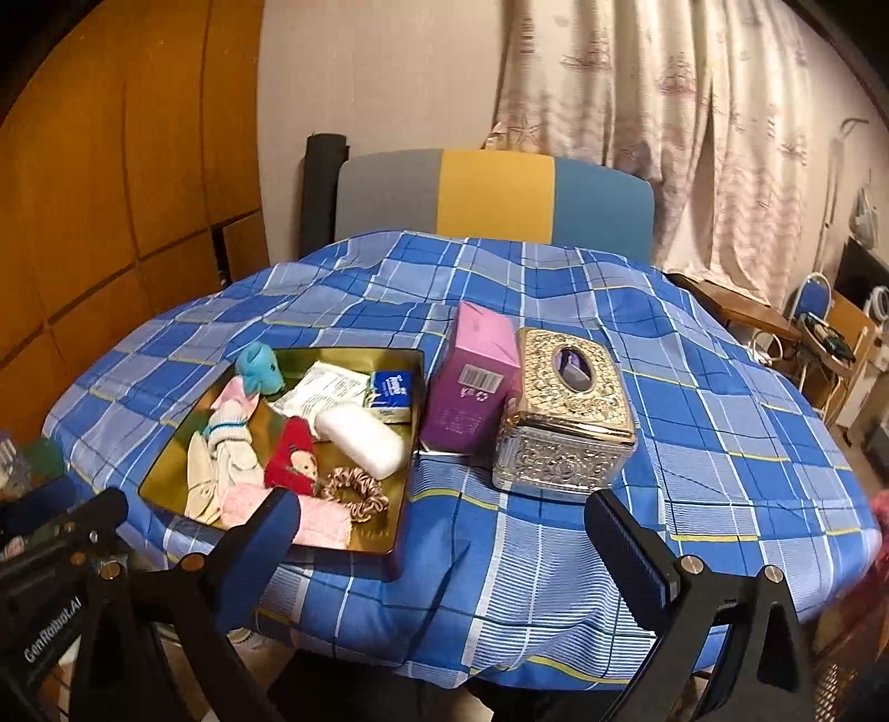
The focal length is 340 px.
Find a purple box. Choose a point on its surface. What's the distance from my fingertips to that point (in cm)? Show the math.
Where the fingertips would meet: at (444, 482), depth ≈ 12.9 cm
Purple box: at (473, 379), depth ≈ 29.5 cm
Forward = object depth - fingertip depth = 29.5 - 12.9 = 16.6 cm
Right of the fingertips ≈ 2.6 cm
Down from the fingertips ≈ -4.4 cm
Straight-line distance = √(forward² + right² + down²) = √(16.6² + 2.6² + (-4.4)²) = 17.4 cm
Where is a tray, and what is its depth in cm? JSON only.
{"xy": [371, 555], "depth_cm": 21.4}
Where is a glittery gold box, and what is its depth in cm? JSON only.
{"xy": [566, 437], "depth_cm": 26.1}
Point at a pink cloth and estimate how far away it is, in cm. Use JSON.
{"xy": [325, 522], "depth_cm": 24.6}
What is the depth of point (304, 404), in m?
0.357
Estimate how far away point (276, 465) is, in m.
0.288
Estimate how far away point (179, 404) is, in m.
0.418
